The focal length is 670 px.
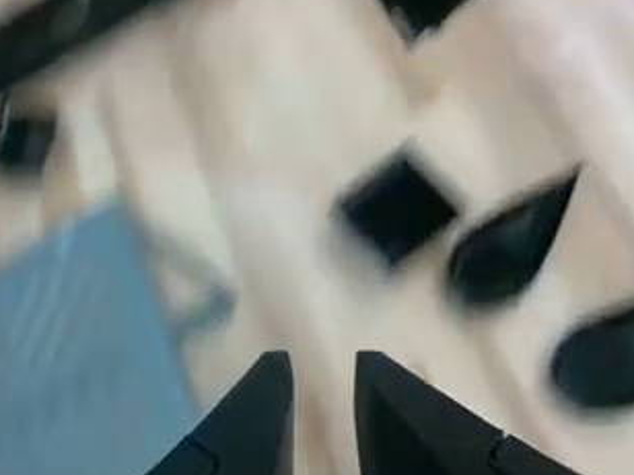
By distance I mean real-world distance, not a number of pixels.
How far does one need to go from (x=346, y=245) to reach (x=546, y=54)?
17.5 centimetres

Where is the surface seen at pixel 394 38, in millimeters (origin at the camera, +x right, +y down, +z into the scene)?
(53, -139, 479)

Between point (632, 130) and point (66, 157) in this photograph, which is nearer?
point (632, 130)

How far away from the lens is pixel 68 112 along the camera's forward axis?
54.5cm

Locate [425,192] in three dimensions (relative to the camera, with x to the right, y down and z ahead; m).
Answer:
(0.065, -0.027, 0.414)

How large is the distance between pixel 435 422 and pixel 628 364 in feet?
1.005

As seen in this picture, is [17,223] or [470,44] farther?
[17,223]

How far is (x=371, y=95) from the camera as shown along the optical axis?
0.466 m

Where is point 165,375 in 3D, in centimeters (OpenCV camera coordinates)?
(-6.0, 5.5, 26.1)

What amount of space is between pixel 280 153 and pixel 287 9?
125 millimetres

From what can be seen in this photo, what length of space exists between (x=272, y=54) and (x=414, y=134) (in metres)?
0.133

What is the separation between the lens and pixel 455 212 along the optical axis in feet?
1.334

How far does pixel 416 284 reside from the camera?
40.7 cm

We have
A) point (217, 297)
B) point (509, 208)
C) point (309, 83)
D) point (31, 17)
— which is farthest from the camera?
point (31, 17)

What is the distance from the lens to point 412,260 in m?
0.414

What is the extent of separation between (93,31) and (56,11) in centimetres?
4.2

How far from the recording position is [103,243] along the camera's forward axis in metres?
0.294

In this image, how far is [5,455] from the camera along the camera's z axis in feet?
0.881

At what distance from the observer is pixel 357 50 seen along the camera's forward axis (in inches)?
19.02

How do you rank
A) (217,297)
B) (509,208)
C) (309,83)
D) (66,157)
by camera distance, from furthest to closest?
(66,157) → (309,83) → (217,297) → (509,208)

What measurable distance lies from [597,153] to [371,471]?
0.357m

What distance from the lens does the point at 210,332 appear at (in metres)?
0.434

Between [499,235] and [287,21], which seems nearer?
[499,235]
